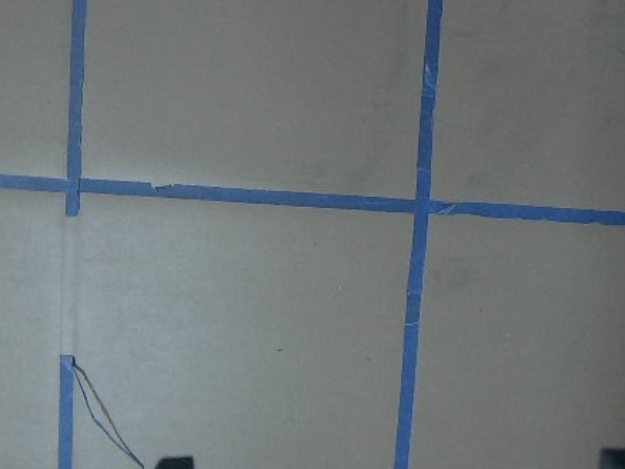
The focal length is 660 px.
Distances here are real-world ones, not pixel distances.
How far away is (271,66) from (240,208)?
10.2 centimetres

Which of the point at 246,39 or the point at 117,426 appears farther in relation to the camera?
the point at 117,426

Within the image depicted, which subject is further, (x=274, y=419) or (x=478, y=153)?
(x=274, y=419)

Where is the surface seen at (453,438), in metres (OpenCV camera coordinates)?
(0.103, 0.149, 0.481)

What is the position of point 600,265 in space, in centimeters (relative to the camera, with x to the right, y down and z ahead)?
(20.4, 2.2, 46.2)

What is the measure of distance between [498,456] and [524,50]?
0.29 metres

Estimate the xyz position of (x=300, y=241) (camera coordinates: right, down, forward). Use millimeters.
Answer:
(-8, 5, 472)

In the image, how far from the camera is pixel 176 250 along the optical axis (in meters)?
0.48

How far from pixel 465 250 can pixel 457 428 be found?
0.13 meters

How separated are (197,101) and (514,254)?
0.25m

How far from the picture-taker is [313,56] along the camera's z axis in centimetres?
45.8

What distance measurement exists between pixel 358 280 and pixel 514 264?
0.11 meters

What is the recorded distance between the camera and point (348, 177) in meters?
0.47

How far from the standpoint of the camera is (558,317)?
46.7 centimetres

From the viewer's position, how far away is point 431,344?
47.5 cm

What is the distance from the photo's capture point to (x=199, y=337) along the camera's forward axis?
484 mm

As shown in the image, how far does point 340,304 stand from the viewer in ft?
1.56

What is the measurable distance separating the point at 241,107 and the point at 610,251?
0.28m

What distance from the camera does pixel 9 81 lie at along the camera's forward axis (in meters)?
0.47

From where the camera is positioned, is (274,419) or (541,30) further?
(274,419)

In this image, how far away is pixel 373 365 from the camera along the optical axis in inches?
18.86
